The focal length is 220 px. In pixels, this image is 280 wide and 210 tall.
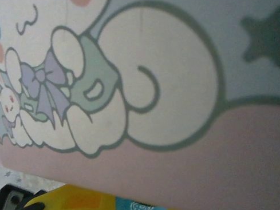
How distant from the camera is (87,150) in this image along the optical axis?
0.220 ft

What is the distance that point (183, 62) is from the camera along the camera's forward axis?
0.045 meters

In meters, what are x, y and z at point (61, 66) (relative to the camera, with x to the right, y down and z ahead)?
(-0.022, -0.011, 0.063)

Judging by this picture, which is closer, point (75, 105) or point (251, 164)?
point (251, 164)

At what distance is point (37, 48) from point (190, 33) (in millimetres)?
46

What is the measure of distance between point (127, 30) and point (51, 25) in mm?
25

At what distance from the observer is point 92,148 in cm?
6.5

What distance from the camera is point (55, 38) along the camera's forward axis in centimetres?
6.1

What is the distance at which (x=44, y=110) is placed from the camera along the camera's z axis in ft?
0.237

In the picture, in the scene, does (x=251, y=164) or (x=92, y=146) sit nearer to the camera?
(x=251, y=164)

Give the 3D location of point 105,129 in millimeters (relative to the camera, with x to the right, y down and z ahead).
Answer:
(-9, 7, 60)

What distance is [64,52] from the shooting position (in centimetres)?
6.0

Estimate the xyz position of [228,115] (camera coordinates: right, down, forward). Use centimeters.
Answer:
(1.7, 0.2, 4.4)

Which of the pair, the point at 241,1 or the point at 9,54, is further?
the point at 9,54

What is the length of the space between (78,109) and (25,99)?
2.5cm

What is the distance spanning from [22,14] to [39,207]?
0.056m

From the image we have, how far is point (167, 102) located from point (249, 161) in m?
0.020

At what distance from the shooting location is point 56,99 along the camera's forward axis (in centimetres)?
6.8

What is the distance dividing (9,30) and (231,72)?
0.068m

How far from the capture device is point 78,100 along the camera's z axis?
0.206 ft

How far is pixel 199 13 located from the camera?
4.1 centimetres
